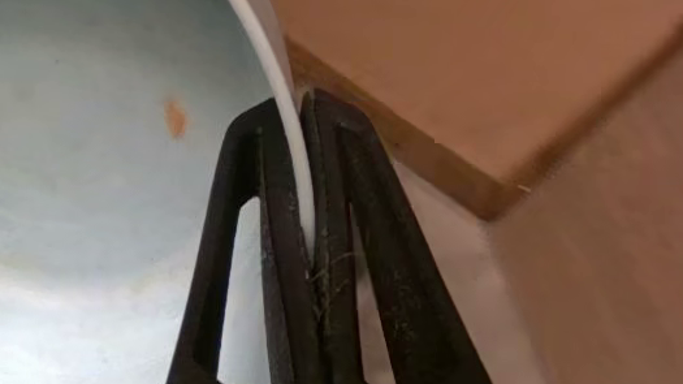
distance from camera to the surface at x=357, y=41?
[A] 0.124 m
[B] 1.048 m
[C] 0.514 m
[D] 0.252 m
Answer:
B
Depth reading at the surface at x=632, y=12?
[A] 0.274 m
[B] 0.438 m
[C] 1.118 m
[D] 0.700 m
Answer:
C
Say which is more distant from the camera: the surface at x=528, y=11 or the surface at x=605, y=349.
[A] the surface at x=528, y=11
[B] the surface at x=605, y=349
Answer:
A
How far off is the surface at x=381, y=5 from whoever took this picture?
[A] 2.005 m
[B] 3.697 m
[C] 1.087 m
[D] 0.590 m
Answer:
C
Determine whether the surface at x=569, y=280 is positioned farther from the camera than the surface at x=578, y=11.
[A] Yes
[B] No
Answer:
B
